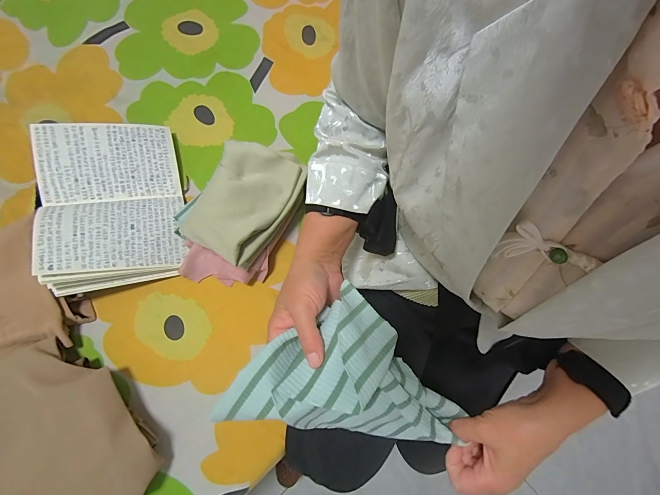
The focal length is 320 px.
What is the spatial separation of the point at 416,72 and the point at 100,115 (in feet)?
2.353

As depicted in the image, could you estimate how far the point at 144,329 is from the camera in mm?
548

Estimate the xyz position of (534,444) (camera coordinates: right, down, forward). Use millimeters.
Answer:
(180, 173, 284)

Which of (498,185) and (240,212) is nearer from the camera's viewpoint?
(498,185)

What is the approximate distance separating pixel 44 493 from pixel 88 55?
776mm

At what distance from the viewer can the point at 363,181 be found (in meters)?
0.348

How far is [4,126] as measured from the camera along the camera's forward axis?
636 mm

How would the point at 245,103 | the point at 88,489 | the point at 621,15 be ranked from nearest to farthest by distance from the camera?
the point at 621,15 < the point at 88,489 < the point at 245,103

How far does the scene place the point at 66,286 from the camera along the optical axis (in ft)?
1.615

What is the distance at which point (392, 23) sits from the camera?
19.6 centimetres

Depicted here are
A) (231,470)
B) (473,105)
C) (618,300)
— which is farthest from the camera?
(231,470)

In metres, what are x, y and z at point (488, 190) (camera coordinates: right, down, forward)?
(0.096, -0.034, 0.194)

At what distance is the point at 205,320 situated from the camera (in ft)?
1.825

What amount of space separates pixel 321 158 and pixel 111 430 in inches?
18.70

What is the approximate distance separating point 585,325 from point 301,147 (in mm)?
529

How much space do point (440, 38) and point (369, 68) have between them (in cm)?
8.9

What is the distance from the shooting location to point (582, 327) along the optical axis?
0.764ft

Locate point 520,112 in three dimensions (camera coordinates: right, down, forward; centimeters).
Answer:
(9.5, -6.7, 16.1)

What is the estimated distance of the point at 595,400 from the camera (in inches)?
11.25

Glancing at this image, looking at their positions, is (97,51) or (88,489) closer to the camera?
(88,489)

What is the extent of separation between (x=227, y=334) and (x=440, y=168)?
45.7 cm

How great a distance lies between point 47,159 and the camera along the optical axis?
0.520m

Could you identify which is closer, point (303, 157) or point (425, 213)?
point (425, 213)
